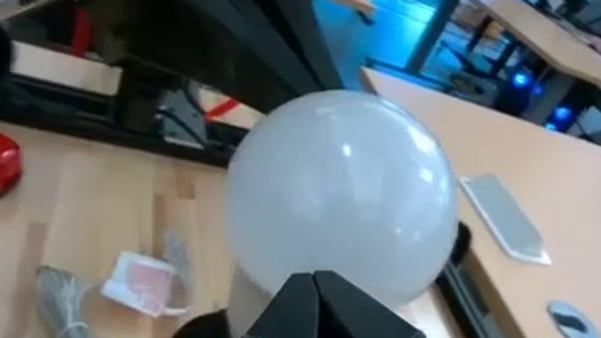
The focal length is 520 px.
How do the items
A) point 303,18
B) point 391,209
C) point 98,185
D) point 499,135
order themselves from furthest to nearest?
point 499,135 → point 98,185 → point 303,18 → point 391,209

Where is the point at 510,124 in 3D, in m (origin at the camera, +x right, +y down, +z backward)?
(0.476, -0.101, -1.217)

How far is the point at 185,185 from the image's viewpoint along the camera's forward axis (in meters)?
0.577

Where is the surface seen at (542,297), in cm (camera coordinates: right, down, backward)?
(31.3, 16.7, -68.0)

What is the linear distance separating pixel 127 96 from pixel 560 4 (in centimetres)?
379.5

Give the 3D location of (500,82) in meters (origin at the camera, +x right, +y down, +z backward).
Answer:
(1.359, -0.585, -3.659)

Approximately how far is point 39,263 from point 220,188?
227 mm

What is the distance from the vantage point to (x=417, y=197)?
0.125 meters

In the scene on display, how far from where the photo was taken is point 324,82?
15.7cm

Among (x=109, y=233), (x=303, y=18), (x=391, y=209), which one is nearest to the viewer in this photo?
(x=391, y=209)

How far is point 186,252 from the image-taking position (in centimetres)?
49.1

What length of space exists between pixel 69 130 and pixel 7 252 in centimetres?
18.4

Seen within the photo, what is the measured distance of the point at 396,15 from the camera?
4.388m

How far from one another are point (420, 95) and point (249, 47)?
102.8 centimetres

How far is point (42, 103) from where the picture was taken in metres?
0.554

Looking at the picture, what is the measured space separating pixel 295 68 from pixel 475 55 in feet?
13.537

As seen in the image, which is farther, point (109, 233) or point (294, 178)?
point (109, 233)

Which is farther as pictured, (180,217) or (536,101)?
(536,101)

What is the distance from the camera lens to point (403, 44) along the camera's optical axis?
3.905 metres

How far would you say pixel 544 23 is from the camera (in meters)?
3.160

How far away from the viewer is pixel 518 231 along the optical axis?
0.762 metres

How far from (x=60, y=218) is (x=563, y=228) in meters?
0.775

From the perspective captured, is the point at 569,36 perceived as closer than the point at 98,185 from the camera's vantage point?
No
